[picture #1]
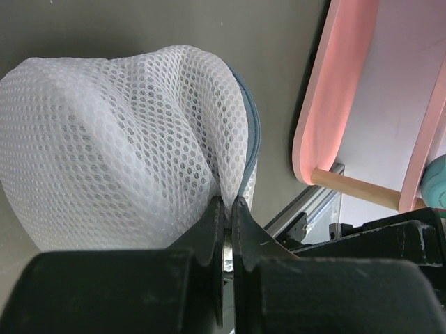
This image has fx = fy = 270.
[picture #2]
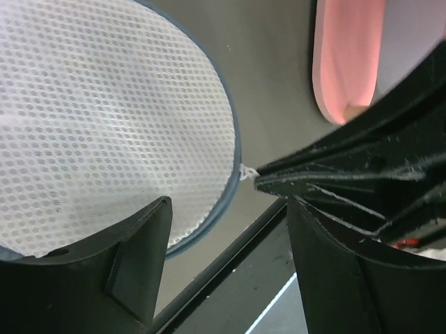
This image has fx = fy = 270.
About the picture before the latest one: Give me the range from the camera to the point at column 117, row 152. 119 mm
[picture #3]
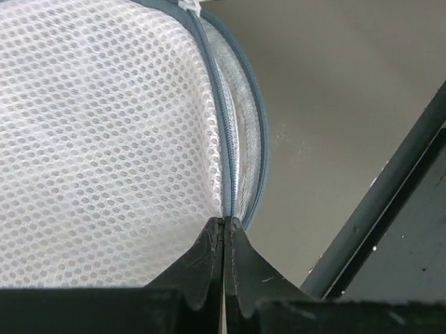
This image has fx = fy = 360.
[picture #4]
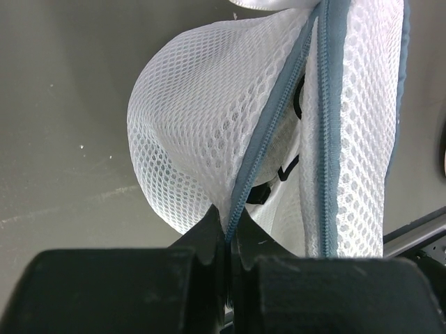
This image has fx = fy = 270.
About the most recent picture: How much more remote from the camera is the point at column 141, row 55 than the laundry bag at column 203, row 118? 81 mm
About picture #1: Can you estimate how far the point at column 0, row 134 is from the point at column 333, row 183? 459 mm
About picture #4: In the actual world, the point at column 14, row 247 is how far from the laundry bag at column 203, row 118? 189 mm
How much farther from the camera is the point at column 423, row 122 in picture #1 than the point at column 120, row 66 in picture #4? 144 mm
